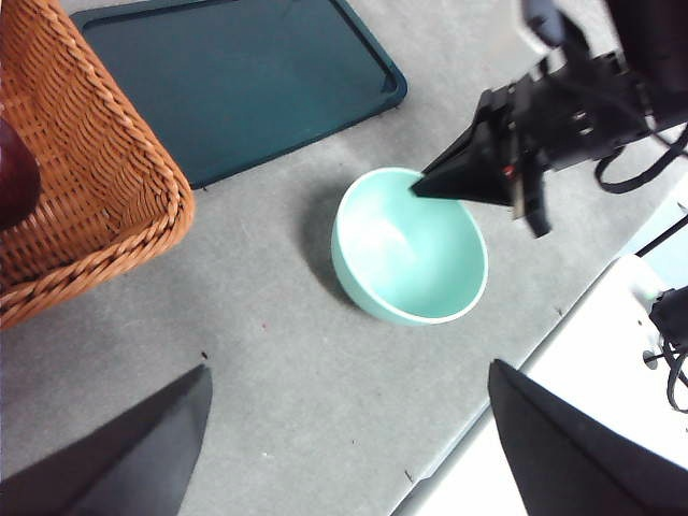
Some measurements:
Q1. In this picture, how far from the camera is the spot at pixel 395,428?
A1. It's roughly 34.4 cm from the lens.

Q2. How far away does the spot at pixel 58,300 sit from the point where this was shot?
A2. Close to 23.7 cm.

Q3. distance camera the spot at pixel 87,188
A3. About 31.3 cm.

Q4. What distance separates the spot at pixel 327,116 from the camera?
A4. I'd estimate 43.1 cm.

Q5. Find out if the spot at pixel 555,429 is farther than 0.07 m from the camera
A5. yes

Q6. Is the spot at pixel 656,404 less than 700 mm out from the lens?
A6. yes

